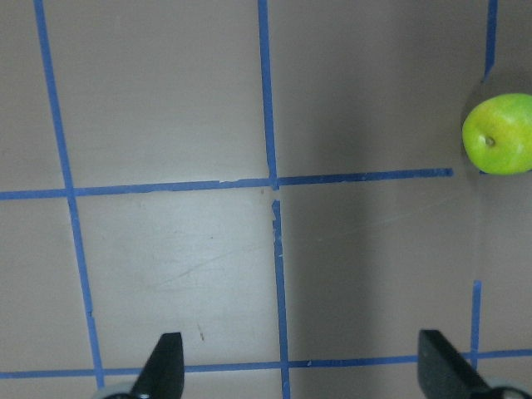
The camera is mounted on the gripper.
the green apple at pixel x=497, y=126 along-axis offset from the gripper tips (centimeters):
24
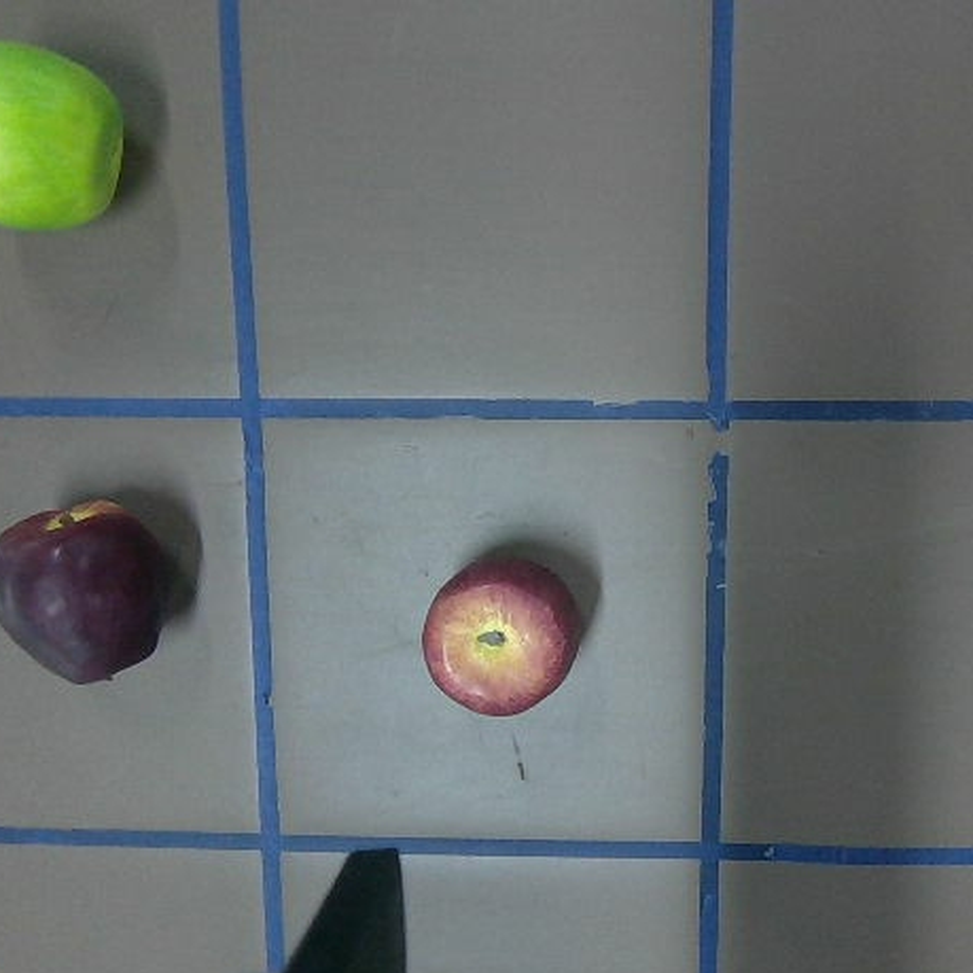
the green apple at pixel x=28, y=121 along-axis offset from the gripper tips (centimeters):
29
